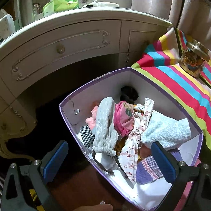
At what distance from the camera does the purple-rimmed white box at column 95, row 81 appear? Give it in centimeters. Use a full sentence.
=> The estimated depth of the purple-rimmed white box at column 95, row 81 from the camera is 24.9 cm.
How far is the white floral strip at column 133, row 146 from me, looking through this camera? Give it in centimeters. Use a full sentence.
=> Along the camera's viewing axis, the white floral strip at column 133, row 146 is 18.8 cm out.
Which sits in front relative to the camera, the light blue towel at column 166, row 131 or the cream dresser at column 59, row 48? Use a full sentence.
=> In the comparison between the light blue towel at column 166, row 131 and the cream dresser at column 59, row 48, the closer to the camera is the light blue towel.
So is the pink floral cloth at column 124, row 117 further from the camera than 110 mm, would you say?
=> Yes
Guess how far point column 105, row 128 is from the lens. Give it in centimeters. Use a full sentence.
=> The range from the camera to point column 105, row 128 is 19.1 cm.
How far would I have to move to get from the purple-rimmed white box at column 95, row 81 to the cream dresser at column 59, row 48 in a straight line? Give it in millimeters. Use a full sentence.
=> The purple-rimmed white box at column 95, row 81 and the cream dresser at column 59, row 48 are 165 mm apart.
